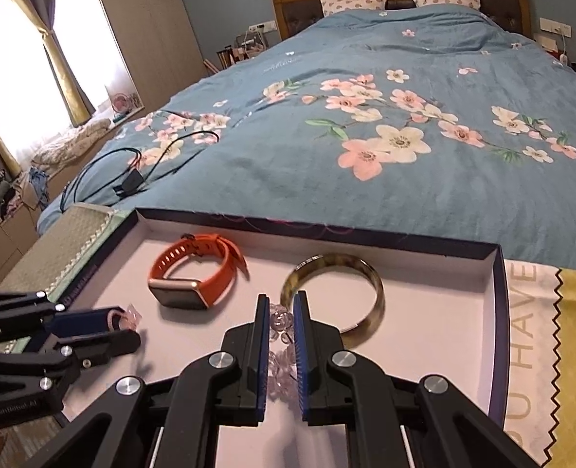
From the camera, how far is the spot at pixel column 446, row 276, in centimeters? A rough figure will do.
16

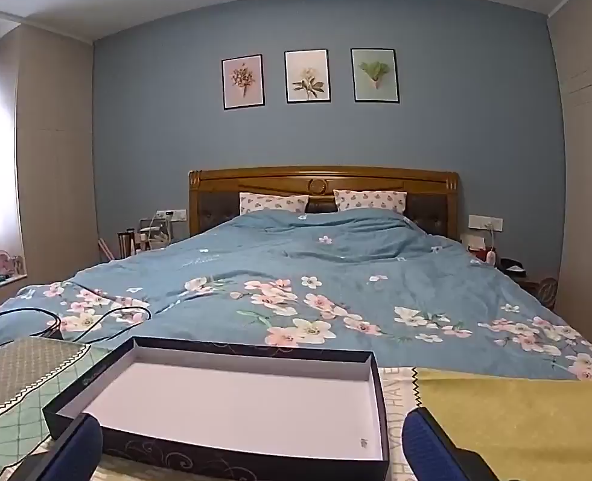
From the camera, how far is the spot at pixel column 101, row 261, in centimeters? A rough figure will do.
289

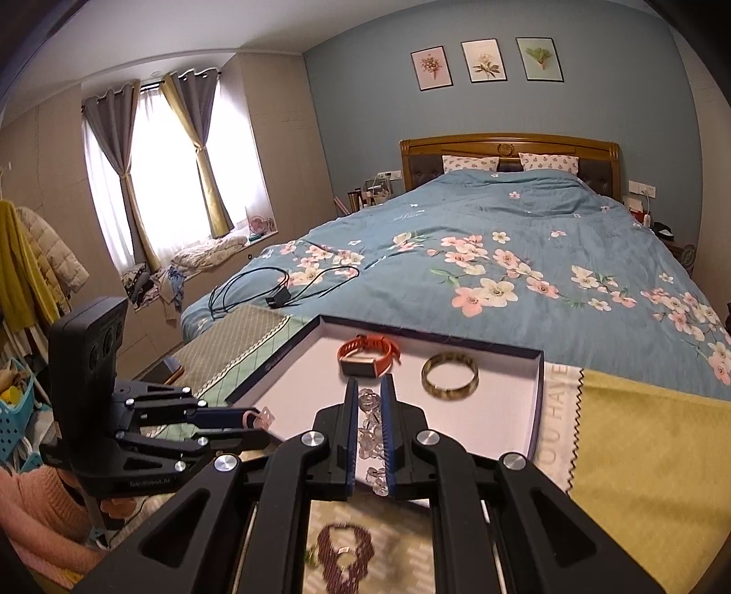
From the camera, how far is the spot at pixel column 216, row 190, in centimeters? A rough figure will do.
213

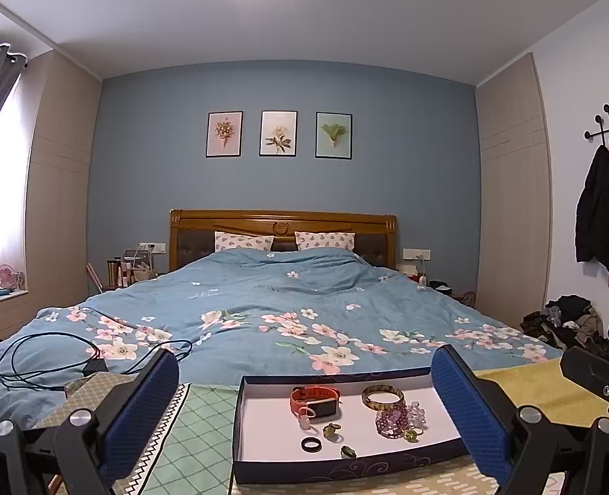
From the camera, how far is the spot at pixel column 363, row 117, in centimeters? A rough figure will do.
252

